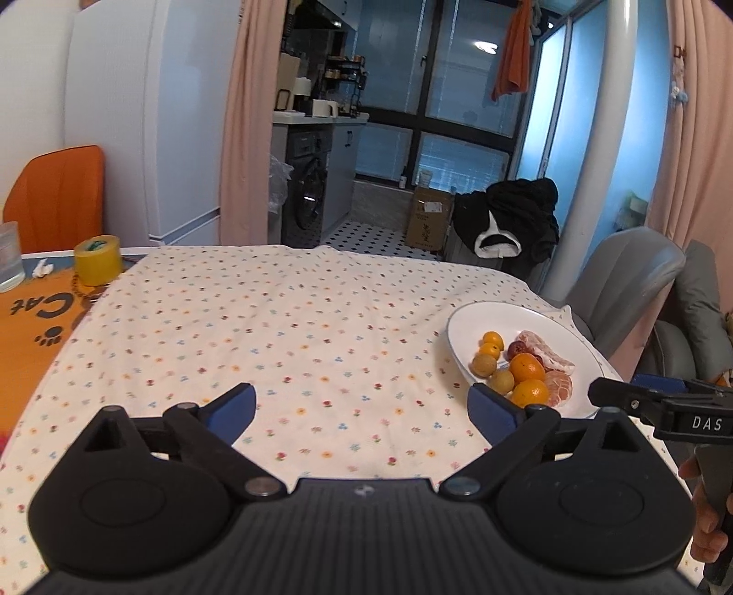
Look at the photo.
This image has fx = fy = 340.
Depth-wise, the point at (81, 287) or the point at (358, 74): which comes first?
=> Looks like the point at (81, 287).
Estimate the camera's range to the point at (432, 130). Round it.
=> Estimated at 2.5 meters.
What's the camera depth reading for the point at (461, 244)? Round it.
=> Somewhere near 1.3 meters.
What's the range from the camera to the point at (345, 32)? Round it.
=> I'd say 2.2 meters.
